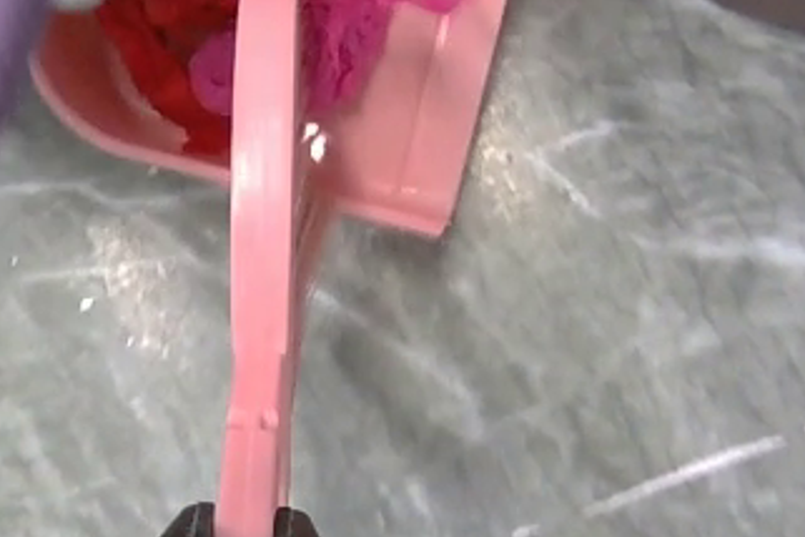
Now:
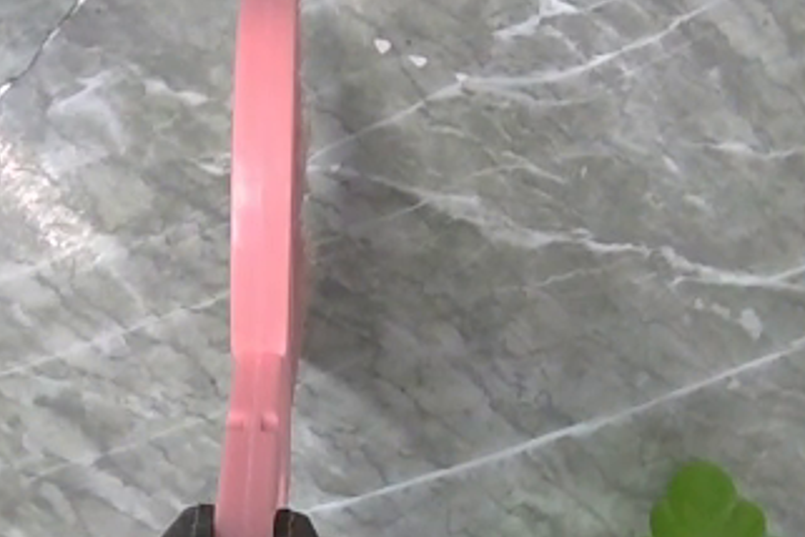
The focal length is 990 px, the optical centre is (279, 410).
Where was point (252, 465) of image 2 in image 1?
moved
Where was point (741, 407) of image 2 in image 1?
out of view
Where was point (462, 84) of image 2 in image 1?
out of view
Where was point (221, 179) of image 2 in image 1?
out of view
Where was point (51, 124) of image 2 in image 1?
out of view
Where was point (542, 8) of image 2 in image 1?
out of view
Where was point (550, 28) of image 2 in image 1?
out of view
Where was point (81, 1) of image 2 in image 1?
out of view
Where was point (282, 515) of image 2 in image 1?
on the gripper
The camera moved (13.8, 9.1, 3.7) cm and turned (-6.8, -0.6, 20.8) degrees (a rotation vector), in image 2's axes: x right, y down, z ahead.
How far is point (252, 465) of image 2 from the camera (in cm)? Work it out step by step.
In image 1: it moved, so can't triangulate
Estimated depth ~ 14.4 cm
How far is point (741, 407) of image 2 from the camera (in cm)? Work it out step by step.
In image 1: out of view, so can't triangulate
Estimated depth ~ 29.1 cm
